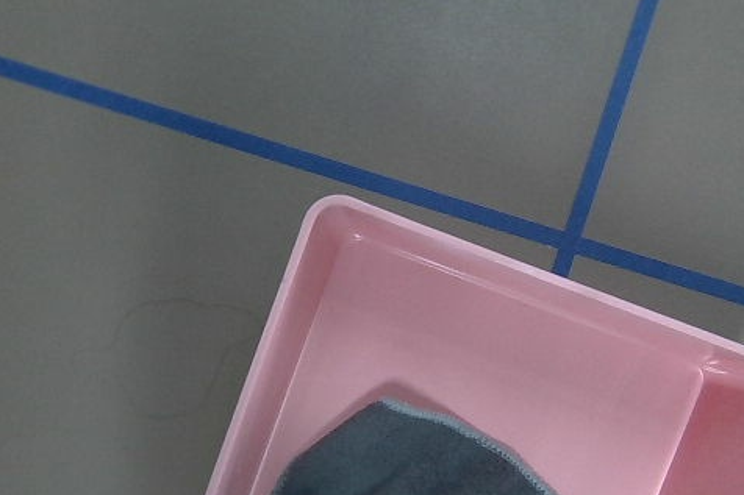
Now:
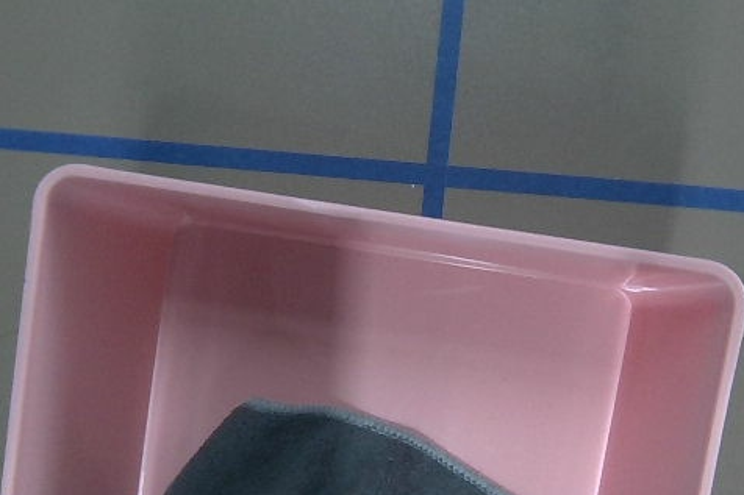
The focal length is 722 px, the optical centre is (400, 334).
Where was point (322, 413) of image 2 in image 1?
[440, 420]
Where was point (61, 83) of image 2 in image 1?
[270, 98]
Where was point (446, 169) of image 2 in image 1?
[578, 239]
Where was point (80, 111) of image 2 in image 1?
[282, 126]
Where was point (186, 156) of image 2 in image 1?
[366, 184]
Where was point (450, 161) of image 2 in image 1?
[583, 234]
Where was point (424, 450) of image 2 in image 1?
[515, 465]
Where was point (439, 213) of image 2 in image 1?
[566, 273]
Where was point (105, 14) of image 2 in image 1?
[322, 49]
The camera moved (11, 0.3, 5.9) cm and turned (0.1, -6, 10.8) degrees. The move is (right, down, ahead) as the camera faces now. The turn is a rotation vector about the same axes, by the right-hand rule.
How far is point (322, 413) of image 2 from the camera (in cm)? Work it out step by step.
Same point in image 1: (440, 420)
Lens distortion: small
With the camera's turn undone = (440, 420) rotated by (-0.1, 6, -10.8) degrees = (532, 406)
Shift in x = 532 − 322 = 210 px
Pixels from centre = 532 − 400 = 132 px
Depth = (focal length × move right − pixels from centre × move ahead) / shift = (722 × 11 − 132 × 5.9) / 210 = (7942 − 778.8) / 210 = 7163.2 / 210 = 34.1 cm
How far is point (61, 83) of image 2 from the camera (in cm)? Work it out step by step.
Same point in image 1: (270, 98)
Lens distortion: small
With the camera's turn undone = (270, 98) rotated by (-0.1, 6, -10.8) degrees = (306, 124)
Shift in x = 306 − 61 = 245 px
Pixels from centre = 306 − 400 = -94 px
Depth = (focal length × move right − pixels from centre × move ahead) / shift = (722 × 11 − (-94) × 5.9) / 245 = (7942 − (-554.6)) / 245 = 8496.6 / 245 = 34.7 cm
